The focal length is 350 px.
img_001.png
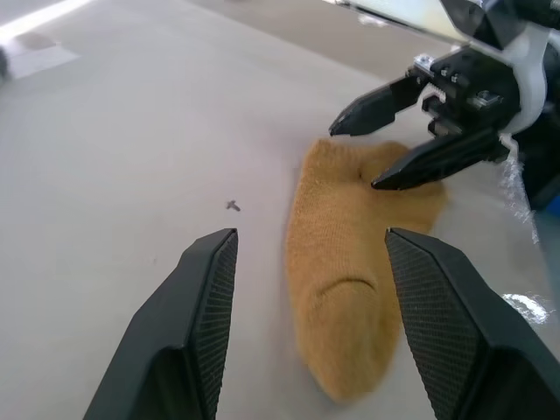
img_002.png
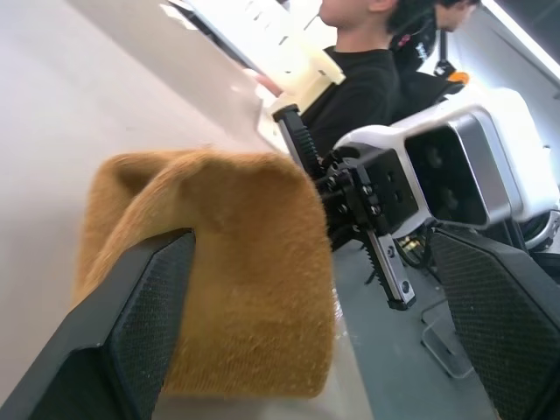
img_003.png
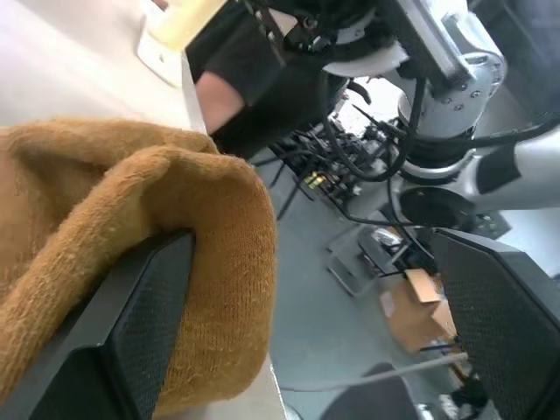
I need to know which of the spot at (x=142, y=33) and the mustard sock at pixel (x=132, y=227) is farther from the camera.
That would be the spot at (x=142, y=33).
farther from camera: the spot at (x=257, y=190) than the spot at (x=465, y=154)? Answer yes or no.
No.
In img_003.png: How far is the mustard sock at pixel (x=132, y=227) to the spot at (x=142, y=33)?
335 mm or so.
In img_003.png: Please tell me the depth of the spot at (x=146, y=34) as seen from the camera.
Roughly 346 mm.
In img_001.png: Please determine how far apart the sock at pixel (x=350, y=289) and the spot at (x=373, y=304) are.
Somewhere around 12 mm.
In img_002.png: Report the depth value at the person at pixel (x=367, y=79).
861 mm or so.
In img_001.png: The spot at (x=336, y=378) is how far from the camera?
About 124 mm from the camera.
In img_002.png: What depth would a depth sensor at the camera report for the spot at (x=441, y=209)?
Its depth is about 147 mm.
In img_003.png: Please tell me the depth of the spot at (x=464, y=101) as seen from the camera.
I'd say 219 mm.
